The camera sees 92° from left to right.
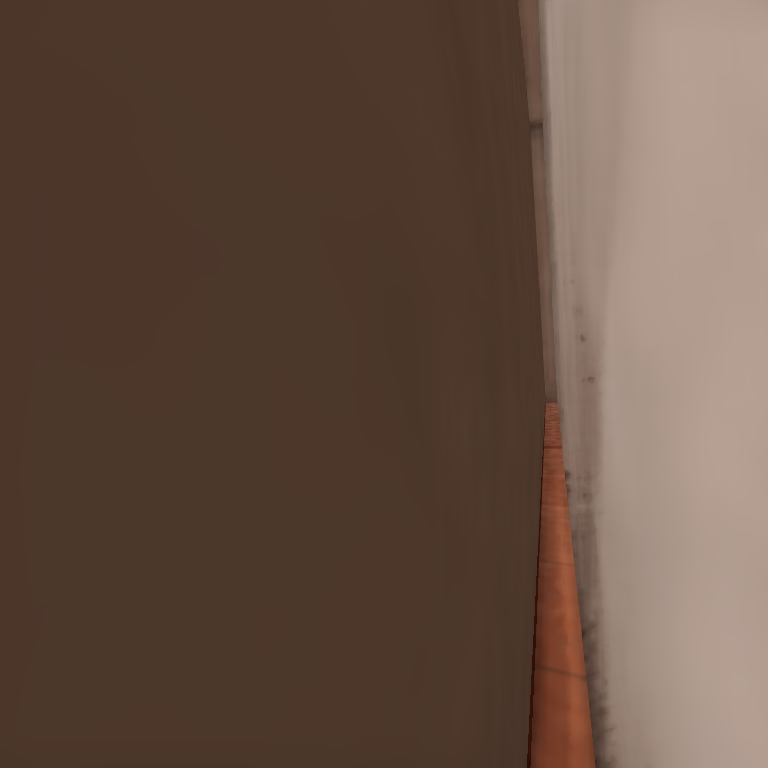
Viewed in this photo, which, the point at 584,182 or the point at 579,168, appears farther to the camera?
the point at 579,168

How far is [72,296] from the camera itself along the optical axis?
0.09 metres

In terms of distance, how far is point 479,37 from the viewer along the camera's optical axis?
0.75 metres

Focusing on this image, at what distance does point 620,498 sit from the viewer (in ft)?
1.09

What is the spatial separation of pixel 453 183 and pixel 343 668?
1.607 feet

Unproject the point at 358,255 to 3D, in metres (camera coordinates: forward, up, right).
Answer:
(0.217, 0.075, -0.015)

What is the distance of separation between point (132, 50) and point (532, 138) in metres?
6.07

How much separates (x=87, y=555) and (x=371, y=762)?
0.21 m

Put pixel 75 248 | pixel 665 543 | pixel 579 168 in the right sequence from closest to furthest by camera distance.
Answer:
1. pixel 75 248
2. pixel 665 543
3. pixel 579 168

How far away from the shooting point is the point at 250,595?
129 mm

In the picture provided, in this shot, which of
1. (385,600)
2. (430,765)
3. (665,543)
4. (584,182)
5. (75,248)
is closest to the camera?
(75,248)

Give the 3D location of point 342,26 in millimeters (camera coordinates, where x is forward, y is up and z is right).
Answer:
(213, 205, -24)

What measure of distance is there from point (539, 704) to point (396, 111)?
148.5 centimetres

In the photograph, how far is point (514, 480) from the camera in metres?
0.94

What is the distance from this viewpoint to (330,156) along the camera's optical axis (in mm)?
193

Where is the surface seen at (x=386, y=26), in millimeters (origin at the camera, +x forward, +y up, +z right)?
(277, 267, 2)

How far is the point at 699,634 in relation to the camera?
0.15 m

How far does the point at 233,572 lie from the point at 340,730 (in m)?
0.12

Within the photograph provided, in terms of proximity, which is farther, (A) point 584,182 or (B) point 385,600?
(A) point 584,182

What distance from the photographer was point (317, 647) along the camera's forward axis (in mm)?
162

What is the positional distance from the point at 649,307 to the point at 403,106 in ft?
0.81

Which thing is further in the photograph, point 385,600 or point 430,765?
point 430,765

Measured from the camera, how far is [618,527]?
13.93 inches
